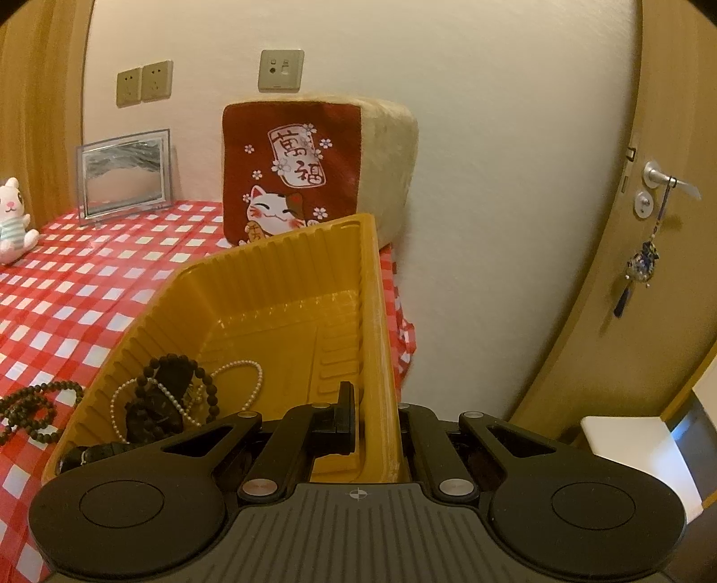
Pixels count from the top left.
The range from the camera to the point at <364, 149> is 320 mm.
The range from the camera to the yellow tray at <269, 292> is 271 mm.
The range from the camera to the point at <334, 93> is 524 mm.
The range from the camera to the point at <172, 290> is 244 mm.
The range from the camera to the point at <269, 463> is 65 mm.
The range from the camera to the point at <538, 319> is 751 mm.
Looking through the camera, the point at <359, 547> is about 42 mm away.
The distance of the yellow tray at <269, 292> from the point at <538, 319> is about 711 mm.
